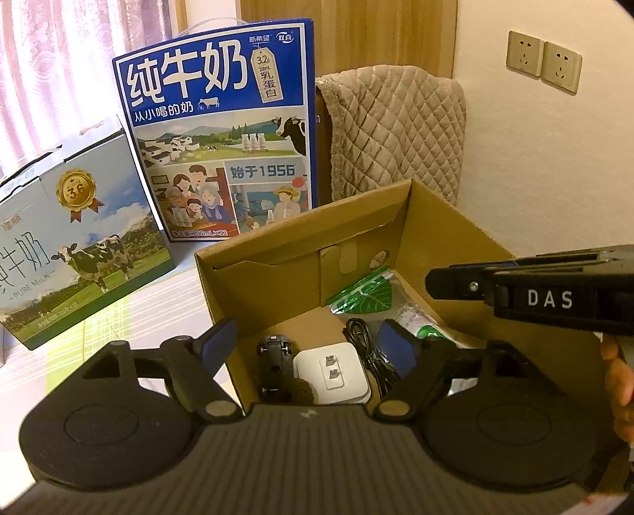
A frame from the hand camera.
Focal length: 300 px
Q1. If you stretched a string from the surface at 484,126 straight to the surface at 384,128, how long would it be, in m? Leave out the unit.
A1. 0.298

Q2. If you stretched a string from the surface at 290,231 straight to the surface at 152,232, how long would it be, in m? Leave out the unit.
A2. 0.196

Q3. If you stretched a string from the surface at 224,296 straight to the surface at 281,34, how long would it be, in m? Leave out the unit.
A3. 0.249

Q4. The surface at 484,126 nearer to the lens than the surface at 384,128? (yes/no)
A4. No.

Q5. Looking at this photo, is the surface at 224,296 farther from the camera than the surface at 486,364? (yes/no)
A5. Yes.

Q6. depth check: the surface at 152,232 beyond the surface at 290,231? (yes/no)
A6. Yes.

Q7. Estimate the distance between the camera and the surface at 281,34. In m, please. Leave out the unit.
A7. 0.223

